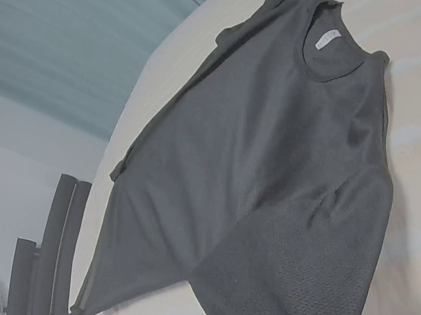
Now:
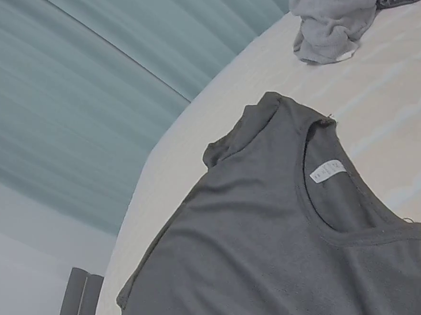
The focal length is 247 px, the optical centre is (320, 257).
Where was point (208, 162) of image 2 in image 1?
[222, 42]
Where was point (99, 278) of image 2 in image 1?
[87, 184]
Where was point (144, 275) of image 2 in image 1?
[141, 154]
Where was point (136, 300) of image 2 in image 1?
[130, 178]
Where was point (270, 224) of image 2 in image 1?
[279, 84]
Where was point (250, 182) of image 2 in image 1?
[263, 55]
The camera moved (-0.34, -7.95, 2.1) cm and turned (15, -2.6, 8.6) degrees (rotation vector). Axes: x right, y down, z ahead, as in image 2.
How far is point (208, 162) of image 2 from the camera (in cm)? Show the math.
In image 1: (222, 42)
Lens distortion: too large to triangulate
Depth by eye ≈ 39.2 cm
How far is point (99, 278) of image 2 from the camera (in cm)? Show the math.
In image 1: (87, 184)
Lens distortion: too large to triangulate
Depth by eye ≈ 178.8 cm
